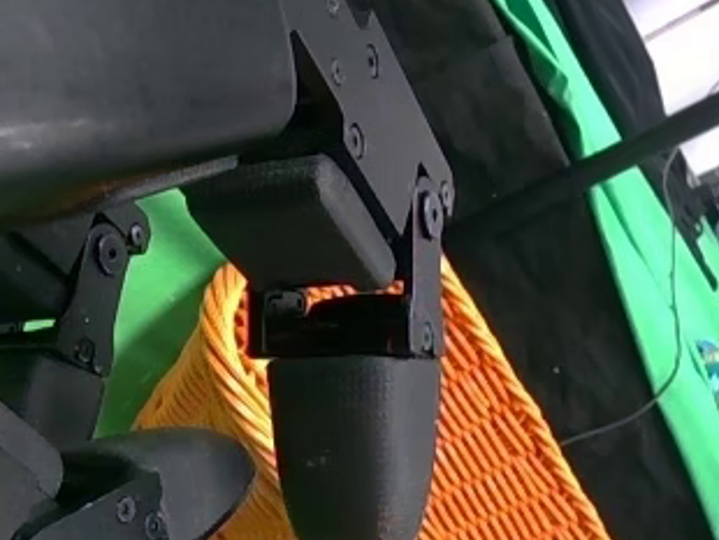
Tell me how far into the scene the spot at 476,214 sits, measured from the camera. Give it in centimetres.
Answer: Approximately 84.5 cm
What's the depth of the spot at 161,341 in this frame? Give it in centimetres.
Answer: Approximately 36.7 cm
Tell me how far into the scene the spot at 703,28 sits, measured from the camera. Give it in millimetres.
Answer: Approximately 1755 mm
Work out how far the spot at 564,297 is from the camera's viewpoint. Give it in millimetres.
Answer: Approximately 860 mm
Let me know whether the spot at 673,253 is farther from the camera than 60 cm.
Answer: Yes
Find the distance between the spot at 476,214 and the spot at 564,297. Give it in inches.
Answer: Approximately 4.5 in
